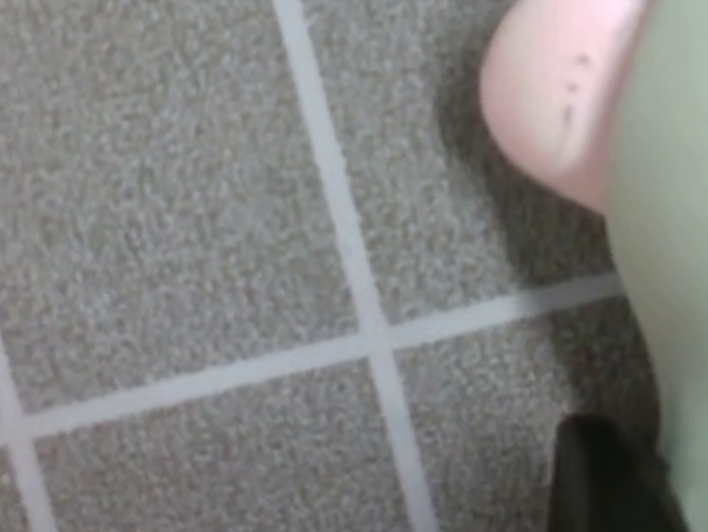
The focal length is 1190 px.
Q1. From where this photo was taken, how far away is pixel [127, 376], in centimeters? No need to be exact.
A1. 12

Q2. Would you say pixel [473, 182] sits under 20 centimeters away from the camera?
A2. Yes.

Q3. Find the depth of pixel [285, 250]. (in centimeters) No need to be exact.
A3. 12

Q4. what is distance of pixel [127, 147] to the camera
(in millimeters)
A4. 118

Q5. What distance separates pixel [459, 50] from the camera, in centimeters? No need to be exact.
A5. 12

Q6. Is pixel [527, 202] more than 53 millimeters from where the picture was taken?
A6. Yes.

